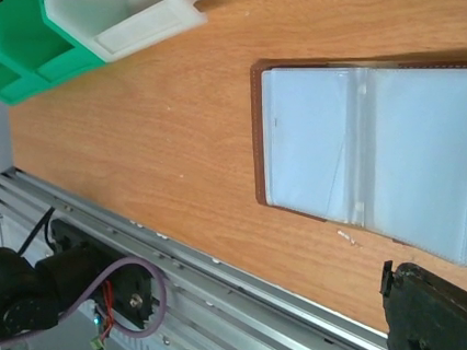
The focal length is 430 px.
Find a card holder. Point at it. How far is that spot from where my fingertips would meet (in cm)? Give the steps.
Where the fingertips would meet: at (183, 286), depth ≈ 9.5 cm
Card holder: at (371, 177), depth ≈ 24.8 cm
Ahead = object depth − fingertip depth = 24.8 − 9.5 = 15.3 cm
Right of the fingertips ≈ 10.9 cm
Down from the fingertips ≈ -0.8 cm
Total distance = √(ahead² + right² + down²) = √(15.3² + 10.9² + (-0.8)²) = 18.8 cm
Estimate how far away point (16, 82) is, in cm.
48.9
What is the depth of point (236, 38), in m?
0.313
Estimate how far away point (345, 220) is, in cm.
26.8
